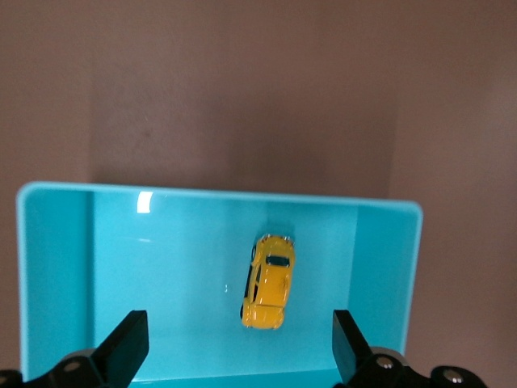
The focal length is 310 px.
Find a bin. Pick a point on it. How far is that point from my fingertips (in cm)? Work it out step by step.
Where the fingertips would meet: pixel (241, 315), depth ~ 16.4 cm
Bin: pixel (56, 276), depth ~ 26.6 cm
Forward = object depth - fingertip depth = 26.6 - 16.4 = 10.2 cm
Right of the fingertips ~ -16.5 cm
Down from the fingertips ~ 0.5 cm
Distance = sqrt(forward**2 + right**2 + down**2) = sqrt(10.2**2 + (-16.5)**2 + 0.5**2) = 19.4 cm
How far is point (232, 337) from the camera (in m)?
0.363
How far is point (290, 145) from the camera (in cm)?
34.8
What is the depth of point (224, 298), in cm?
35.5
